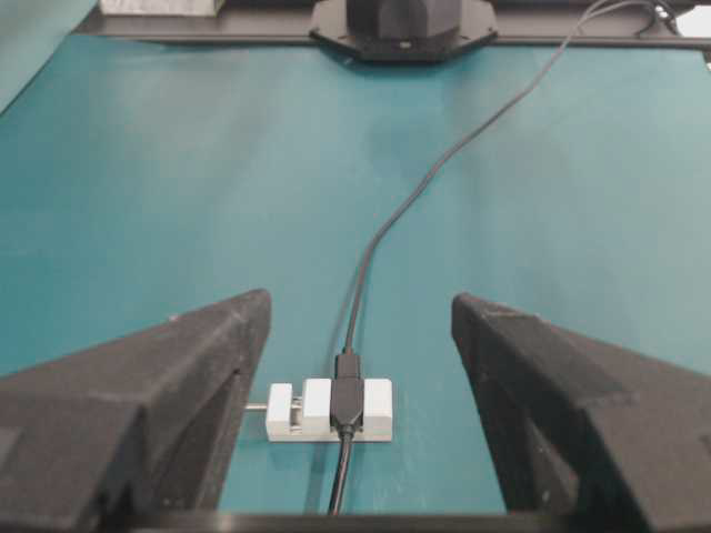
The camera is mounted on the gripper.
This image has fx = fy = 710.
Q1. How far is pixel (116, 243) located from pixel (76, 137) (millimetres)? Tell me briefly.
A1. Straight line: 152 mm.

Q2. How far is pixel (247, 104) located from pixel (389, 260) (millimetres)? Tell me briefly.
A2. Straight line: 232 mm.

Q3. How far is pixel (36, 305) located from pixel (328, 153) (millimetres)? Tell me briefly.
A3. Straight line: 237 mm.

